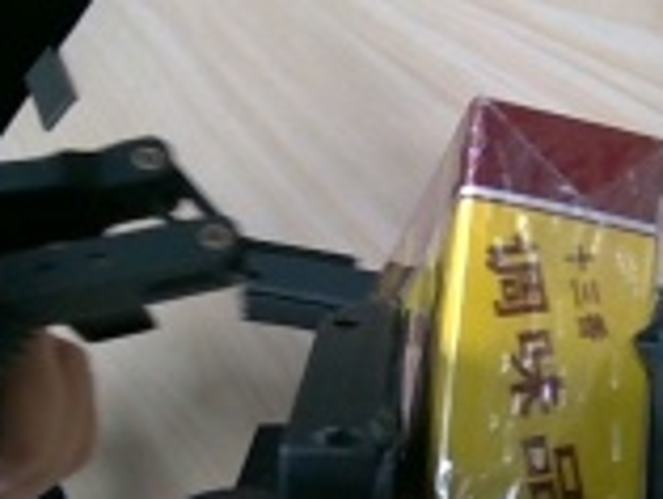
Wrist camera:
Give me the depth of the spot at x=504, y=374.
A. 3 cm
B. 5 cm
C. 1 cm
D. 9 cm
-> D
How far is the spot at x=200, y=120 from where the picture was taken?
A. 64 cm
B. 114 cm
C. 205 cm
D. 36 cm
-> D
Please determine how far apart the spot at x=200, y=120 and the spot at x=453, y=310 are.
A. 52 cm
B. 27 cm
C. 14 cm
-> B
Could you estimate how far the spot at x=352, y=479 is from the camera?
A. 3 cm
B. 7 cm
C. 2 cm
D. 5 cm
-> B
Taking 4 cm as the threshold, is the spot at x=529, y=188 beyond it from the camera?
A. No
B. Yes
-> B
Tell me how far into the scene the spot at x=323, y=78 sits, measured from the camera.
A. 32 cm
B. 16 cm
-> A
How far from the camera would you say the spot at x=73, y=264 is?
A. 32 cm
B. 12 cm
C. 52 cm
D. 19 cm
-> D
